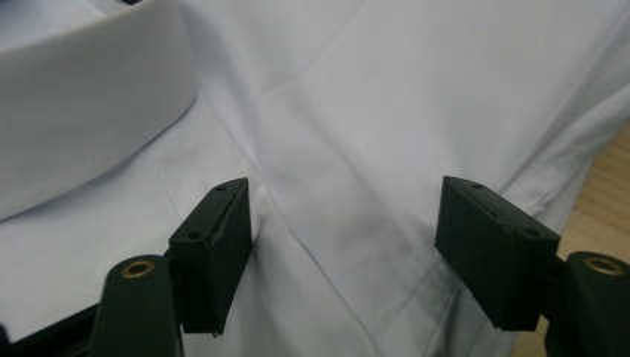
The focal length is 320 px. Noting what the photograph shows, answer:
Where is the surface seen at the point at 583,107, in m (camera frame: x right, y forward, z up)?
(0.120, 0.143, 0.031)

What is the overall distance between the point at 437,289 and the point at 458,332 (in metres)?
0.012

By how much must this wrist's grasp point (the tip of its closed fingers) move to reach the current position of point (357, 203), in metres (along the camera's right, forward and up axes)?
(0.007, 0.007, -0.003)

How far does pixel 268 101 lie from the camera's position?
0.538 feet

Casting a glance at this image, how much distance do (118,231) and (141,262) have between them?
0.294 feet

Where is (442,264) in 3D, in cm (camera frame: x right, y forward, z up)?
(4.0, 10.1, -2.7)

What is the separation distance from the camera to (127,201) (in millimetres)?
149

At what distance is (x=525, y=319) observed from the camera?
0.071 meters

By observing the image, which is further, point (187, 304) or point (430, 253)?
point (430, 253)

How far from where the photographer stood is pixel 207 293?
7.0 cm

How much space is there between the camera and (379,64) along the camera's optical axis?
16.4 cm

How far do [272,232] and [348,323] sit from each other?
4.5 centimetres

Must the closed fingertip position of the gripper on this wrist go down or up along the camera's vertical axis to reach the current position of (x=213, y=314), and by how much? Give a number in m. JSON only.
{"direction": "down", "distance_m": 0.024}

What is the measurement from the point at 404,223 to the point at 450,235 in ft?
0.076

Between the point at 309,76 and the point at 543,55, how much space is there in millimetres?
117

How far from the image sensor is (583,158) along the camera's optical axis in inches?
5.22

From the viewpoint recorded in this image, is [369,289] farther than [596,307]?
Yes

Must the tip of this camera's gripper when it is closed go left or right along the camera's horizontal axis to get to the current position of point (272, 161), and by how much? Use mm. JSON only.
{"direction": "left", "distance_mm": 28}

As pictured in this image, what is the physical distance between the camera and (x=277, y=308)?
10.4 cm

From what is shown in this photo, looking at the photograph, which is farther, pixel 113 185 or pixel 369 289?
pixel 113 185

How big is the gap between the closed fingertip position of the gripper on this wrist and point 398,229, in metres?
0.024

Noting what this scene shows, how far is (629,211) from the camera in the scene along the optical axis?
12.0 cm

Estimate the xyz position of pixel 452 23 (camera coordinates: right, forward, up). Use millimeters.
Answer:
(75, 174, 84)

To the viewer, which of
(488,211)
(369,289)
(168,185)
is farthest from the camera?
(168,185)

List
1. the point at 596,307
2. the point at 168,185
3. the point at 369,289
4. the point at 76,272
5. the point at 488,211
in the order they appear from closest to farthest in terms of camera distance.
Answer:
the point at 596,307
the point at 488,211
the point at 369,289
the point at 76,272
the point at 168,185

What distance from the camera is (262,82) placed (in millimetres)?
169
